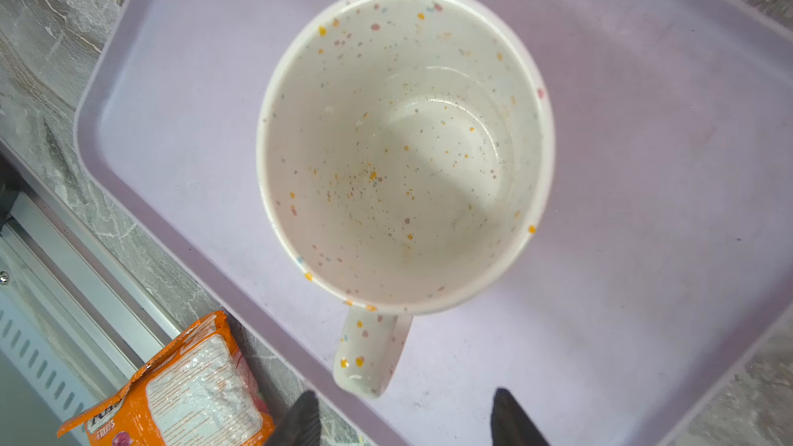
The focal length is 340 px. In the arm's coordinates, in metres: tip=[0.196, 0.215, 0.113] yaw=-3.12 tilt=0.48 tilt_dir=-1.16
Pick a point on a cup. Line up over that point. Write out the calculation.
Cup: at (405, 142)
Spot straight below the gripper: (436, 309)
Error right in the picture ≈ -0.015 m
Error up in the picture ≈ 0.085 m
Picture right, in the arm's axes = (cos(yaw), sin(yaw)) = (cos(-3.12), sin(-3.12)) = (-1.000, -0.022)
Picture up, in the arm's axes = (-sin(yaw), cos(yaw)) = (0.022, -1.000)
Move = error right * picture right + error up * picture up = -0.015 * (-1.000, -0.022) + 0.085 * (0.022, -1.000) = (0.017, -0.085) m
Goal = tip + move = (0.196, 0.215) + (0.017, -0.085) = (0.213, 0.130) m
Distance to move = sqrt(0.017^2 + (-0.085)^2) = 0.087 m
Lined up already (within 0.02 m)? 0.087 >= 0.02, so no
